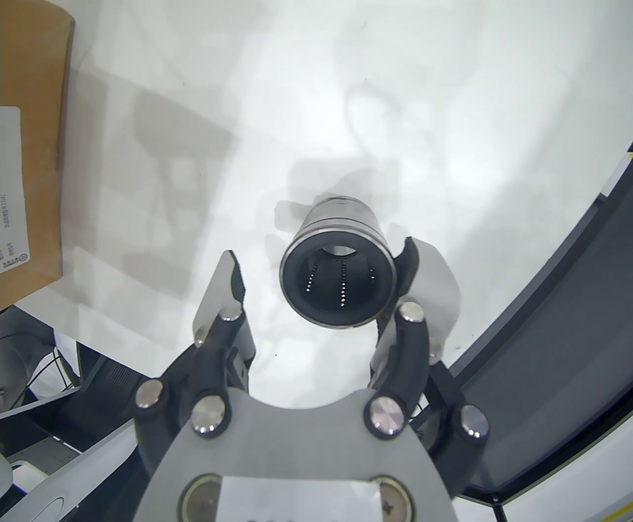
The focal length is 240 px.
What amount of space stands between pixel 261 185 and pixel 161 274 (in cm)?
12.7

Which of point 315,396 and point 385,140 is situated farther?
point 315,396

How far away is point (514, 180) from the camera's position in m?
0.132

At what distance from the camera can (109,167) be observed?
0.571 ft

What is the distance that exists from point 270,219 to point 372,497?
0.150 m

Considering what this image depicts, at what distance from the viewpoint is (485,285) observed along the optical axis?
0.527ft

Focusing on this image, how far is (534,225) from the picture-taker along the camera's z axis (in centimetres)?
14.0

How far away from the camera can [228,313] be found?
0.088m

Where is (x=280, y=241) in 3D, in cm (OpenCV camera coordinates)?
(-2.1, -0.8, 17.4)

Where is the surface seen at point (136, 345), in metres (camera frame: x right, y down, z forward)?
(-0.190, 0.102, 0.255)

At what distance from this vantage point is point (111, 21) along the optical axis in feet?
0.433

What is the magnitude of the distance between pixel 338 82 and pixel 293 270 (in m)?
0.110

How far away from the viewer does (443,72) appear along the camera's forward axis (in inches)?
4.64

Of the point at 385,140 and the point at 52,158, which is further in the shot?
the point at 52,158

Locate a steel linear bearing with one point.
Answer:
(339, 270)

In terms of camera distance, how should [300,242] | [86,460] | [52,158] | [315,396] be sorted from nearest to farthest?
[300,242] < [52,158] < [315,396] < [86,460]

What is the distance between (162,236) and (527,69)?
0.263m

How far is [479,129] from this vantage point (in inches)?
4.93
